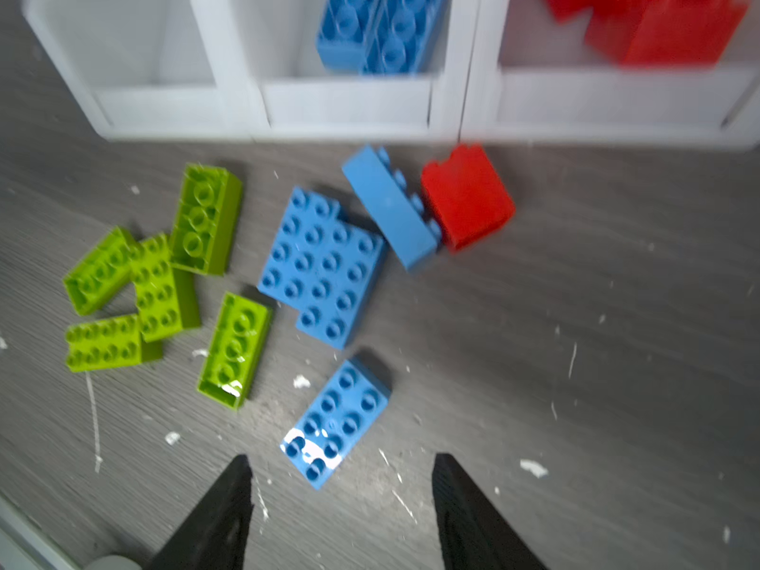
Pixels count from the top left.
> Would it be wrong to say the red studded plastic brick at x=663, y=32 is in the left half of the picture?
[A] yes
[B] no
A
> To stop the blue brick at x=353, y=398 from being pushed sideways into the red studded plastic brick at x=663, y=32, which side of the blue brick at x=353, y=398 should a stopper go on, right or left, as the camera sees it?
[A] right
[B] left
A
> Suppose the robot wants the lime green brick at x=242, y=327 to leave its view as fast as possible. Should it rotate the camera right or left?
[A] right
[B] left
A
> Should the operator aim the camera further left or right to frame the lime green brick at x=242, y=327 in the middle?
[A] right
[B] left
B
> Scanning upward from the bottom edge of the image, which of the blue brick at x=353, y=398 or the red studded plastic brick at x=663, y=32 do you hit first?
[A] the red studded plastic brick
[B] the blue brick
B
